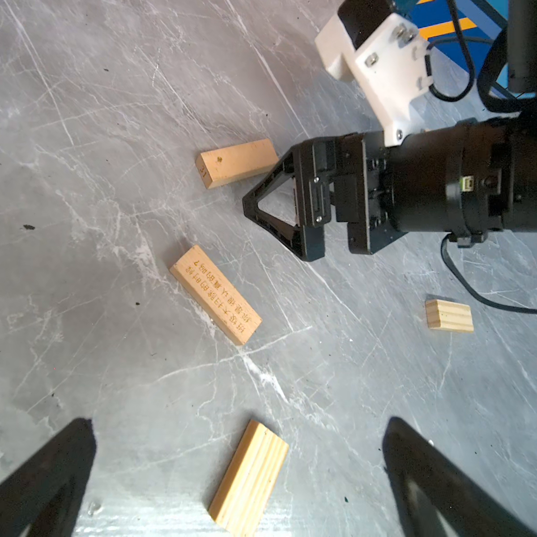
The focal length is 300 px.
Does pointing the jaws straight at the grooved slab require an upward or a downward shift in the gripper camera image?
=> down
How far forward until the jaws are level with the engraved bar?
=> 5.0 inches
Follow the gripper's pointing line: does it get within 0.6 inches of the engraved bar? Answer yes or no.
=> no
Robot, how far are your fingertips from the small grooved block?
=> 13.1 inches
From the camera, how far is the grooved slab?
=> 7.9 inches
